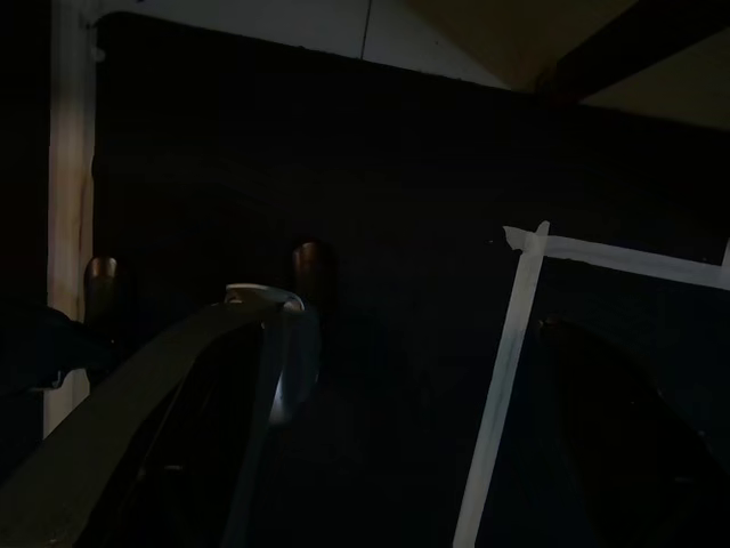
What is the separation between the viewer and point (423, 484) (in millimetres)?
731

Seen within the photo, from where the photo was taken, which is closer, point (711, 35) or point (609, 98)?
point (711, 35)

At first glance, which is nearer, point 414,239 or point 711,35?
point 711,35

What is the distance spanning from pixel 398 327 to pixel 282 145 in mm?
310

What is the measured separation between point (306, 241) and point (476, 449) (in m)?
0.420

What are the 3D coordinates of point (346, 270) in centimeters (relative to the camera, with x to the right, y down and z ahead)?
(-3.0, 0.1, 67.1)

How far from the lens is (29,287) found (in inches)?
25.54

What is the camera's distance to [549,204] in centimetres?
66.8

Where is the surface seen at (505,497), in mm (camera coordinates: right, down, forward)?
(224, 368, 741)

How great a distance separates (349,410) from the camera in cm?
70.5

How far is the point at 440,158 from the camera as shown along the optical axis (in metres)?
0.653

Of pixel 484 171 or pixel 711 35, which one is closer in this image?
pixel 711 35

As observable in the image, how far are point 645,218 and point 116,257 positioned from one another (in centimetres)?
76.9

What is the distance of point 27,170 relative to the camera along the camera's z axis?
0.629 m

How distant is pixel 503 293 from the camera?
68.7cm

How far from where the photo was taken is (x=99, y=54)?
61.3 centimetres

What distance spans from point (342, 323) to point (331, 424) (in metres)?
0.161

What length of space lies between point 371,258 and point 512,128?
0.273m

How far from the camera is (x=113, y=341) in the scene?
0.644m

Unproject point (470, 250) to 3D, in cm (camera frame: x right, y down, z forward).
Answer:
(15.2, -2.7, 67.4)

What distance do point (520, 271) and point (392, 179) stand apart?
0.762 feet
